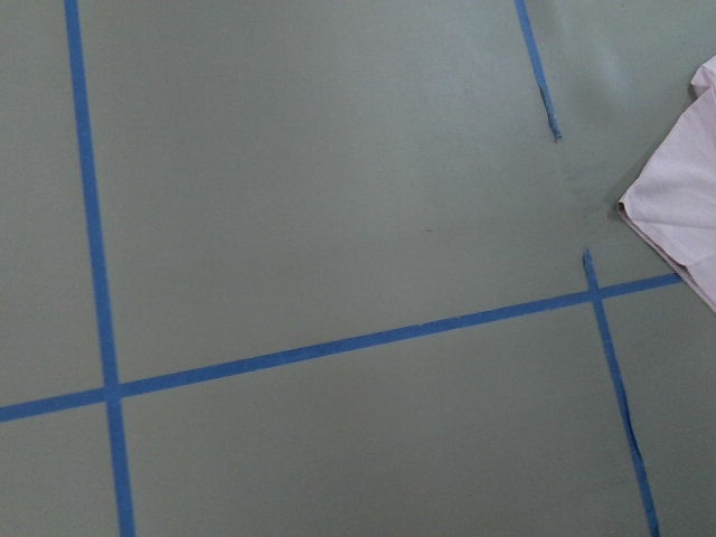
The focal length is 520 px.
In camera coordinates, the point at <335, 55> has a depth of 45 cm.
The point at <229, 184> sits 41 cm from the camera.
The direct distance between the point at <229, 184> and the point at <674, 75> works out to 47 cm.
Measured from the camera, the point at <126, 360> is 37 cm away.
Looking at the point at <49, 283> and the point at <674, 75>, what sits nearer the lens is the point at <49, 283>.
